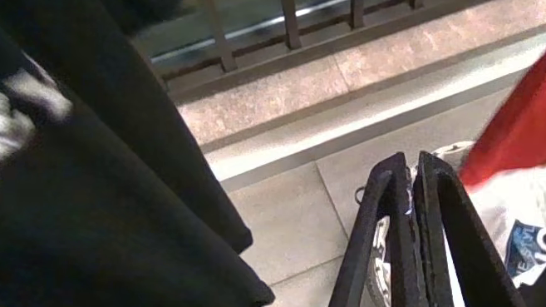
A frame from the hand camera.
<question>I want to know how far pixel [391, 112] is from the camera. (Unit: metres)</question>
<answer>1.176</answer>
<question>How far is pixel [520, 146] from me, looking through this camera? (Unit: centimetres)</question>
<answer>52.6</answer>
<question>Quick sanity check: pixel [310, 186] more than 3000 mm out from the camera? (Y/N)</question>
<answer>N.</answer>
